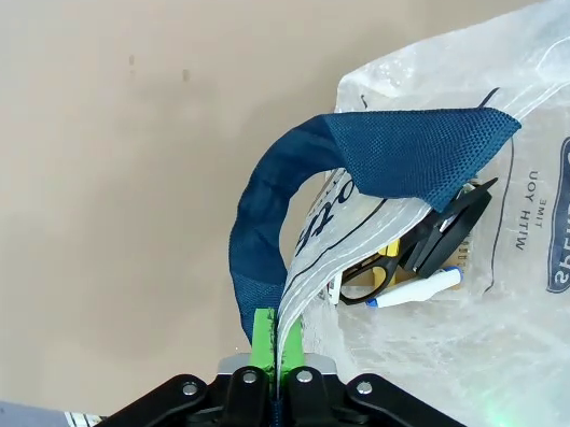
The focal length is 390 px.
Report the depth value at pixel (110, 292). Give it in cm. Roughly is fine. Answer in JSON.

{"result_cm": 38}

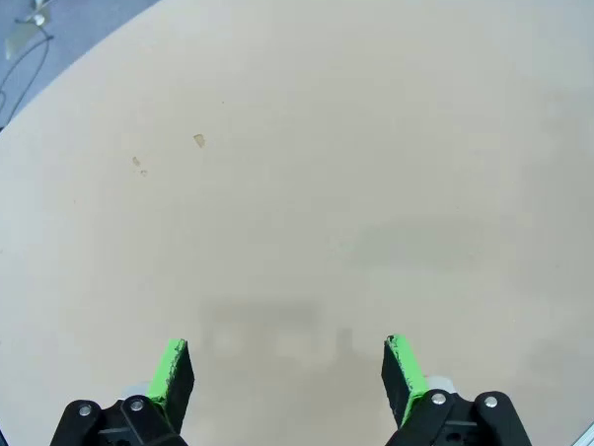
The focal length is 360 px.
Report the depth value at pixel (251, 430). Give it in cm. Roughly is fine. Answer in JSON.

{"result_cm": 23}

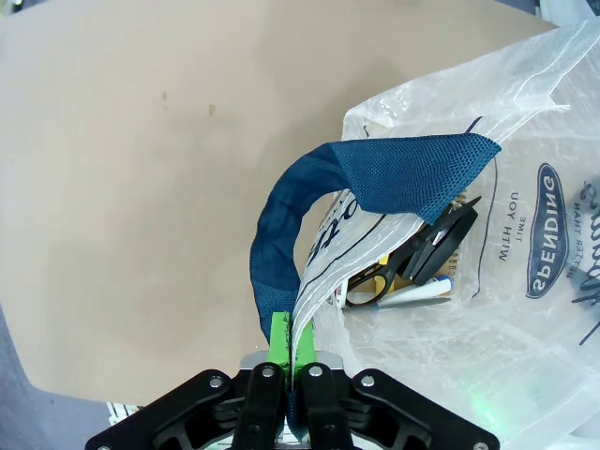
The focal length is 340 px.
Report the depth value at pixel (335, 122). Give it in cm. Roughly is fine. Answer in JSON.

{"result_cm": 37}

